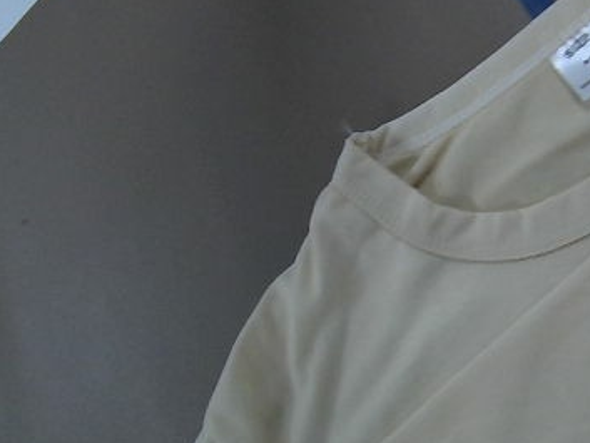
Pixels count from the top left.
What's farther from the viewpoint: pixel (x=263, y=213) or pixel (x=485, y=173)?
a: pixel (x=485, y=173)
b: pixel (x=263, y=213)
b
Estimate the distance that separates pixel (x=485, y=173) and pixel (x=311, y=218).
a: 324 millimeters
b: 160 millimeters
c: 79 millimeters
c
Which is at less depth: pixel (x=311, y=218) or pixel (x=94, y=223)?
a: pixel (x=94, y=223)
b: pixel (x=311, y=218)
b
